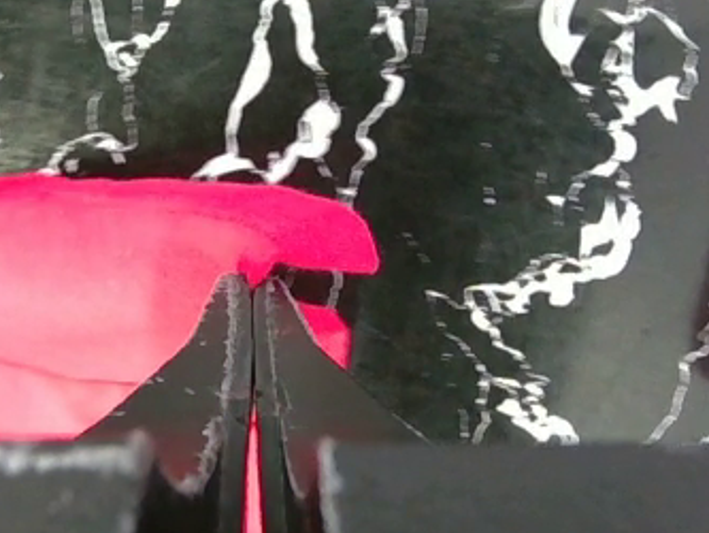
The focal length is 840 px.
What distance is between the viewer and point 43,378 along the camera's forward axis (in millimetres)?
263

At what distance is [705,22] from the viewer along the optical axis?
0.928 ft

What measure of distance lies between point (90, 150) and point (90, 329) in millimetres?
77

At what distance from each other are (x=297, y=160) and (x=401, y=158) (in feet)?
0.118

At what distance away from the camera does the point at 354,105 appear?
11.28 inches

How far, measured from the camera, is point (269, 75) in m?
0.284

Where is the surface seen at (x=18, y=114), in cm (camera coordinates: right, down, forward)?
(-12.1, -5.4, 28.5)

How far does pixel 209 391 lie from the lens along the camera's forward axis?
93mm

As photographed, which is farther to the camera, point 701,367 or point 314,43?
point 701,367

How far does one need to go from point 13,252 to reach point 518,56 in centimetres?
17.6

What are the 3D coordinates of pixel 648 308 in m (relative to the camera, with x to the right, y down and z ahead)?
(0.100, 0.013, 0.301)

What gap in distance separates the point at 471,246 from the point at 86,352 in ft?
0.440

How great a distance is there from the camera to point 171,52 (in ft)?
0.926

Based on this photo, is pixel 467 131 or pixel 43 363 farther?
pixel 467 131

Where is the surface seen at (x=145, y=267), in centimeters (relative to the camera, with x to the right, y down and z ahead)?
(-5.9, 0.0, 23.1)

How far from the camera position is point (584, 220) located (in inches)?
11.60

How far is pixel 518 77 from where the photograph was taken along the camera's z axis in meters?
0.285

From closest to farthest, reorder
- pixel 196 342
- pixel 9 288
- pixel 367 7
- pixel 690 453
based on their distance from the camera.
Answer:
pixel 690 453 < pixel 196 342 < pixel 9 288 < pixel 367 7

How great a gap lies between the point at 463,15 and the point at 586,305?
0.355 ft

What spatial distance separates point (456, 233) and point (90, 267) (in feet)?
0.416

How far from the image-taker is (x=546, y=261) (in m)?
0.297

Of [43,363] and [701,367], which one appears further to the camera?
[701,367]

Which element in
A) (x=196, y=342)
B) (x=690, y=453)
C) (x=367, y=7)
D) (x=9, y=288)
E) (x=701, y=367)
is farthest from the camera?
(x=701, y=367)
